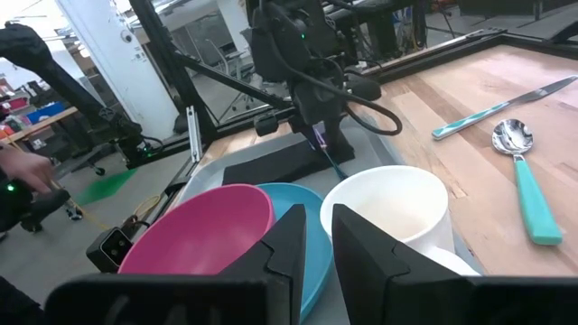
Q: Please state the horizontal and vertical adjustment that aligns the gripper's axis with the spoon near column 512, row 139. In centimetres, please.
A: It's 25.3 centimetres right and 3.8 centimetres down in the gripper's frame.
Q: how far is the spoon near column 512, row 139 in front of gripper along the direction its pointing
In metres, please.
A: I'd say 0.236 metres.
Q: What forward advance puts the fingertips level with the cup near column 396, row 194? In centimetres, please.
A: About 11.8 centimetres, forward only.
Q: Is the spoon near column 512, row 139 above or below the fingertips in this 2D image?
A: The spoon near column 512, row 139 appears above the fingertips in the 2D image.
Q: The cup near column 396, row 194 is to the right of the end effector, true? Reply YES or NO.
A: YES
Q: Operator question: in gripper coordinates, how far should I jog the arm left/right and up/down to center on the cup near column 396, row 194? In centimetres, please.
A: Aligning the claw with the cup near column 396, row 194 in gripper coordinates takes 7.6 centimetres right and 5.1 centimetres down.
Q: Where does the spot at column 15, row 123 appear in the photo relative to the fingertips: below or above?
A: The spot at column 15, row 123 appears above the fingertips in the photo.
